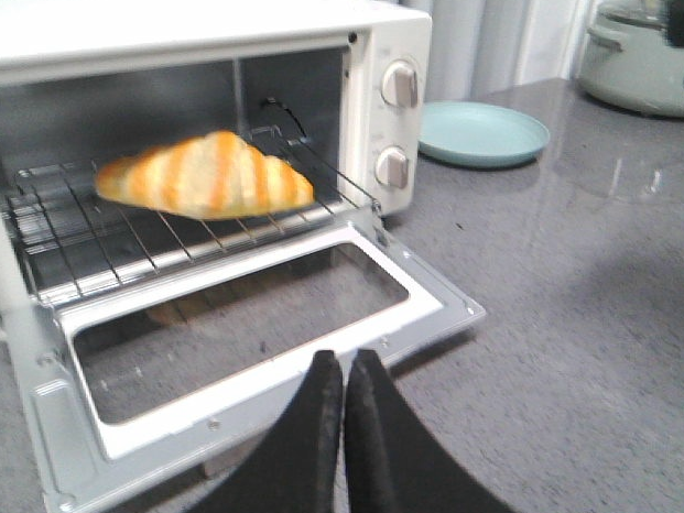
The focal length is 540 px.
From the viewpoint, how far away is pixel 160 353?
0.40 m

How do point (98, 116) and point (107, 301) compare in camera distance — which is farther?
point (98, 116)

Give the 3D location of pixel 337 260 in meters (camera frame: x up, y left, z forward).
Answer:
(-0.003, 0.004, 0.496)

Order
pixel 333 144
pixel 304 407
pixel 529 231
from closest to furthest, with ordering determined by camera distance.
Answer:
pixel 304 407 → pixel 333 144 → pixel 529 231

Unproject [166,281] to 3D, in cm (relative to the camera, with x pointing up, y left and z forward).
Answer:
(-1.8, 12.9, 40.3)

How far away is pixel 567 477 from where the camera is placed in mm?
323

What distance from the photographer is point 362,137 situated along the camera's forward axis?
45.6cm

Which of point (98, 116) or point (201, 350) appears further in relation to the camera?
point (98, 116)

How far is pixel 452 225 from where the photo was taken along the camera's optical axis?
1.829ft

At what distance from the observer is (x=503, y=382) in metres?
0.38

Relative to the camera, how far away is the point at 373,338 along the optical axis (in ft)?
1.19

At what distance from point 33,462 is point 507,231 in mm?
438

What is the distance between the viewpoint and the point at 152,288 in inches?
15.60

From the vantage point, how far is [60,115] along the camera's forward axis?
19.56 inches

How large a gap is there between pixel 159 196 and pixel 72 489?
19.5cm

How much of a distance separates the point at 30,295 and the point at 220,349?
13.3 cm

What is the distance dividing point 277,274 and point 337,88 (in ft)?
0.56
